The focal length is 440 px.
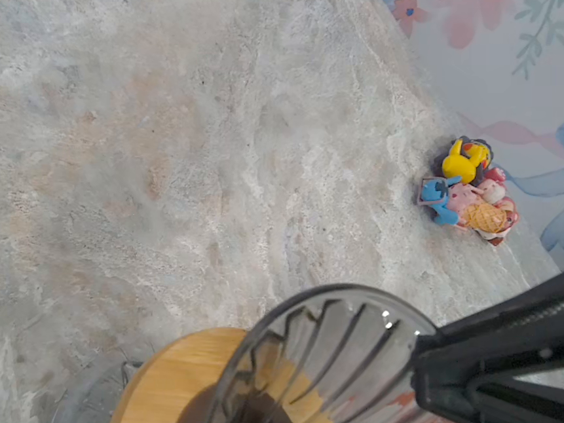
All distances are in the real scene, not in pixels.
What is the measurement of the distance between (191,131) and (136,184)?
0.066 meters

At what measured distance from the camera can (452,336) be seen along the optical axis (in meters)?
0.152

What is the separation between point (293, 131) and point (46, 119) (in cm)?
21.1

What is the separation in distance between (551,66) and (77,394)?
56.6 cm

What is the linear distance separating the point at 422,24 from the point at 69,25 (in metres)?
0.448

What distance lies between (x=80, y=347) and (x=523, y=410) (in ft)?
0.667

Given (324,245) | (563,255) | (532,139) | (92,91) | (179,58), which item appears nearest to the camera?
(92,91)

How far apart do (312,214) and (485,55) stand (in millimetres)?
331

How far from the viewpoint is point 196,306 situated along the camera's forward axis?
0.954 ft

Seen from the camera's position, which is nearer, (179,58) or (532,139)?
(179,58)

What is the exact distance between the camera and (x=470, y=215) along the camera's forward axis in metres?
0.466

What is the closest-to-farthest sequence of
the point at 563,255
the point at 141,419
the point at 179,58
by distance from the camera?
the point at 141,419 < the point at 179,58 < the point at 563,255

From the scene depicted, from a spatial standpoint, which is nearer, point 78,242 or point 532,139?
point 78,242

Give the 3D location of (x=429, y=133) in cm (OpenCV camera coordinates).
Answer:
(14.5, -7.4, 52.5)

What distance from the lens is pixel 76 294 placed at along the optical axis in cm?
24.2

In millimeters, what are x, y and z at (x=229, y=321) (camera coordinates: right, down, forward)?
(-37, 72, 304)

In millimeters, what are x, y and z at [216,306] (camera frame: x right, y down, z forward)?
(-46, 62, 301)

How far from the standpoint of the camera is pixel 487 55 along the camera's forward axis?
1.936ft

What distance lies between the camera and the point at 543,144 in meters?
0.605

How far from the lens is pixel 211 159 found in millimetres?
336

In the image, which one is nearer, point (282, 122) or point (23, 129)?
point (23, 129)

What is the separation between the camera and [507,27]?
569mm

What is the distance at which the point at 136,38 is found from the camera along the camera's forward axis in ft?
1.071
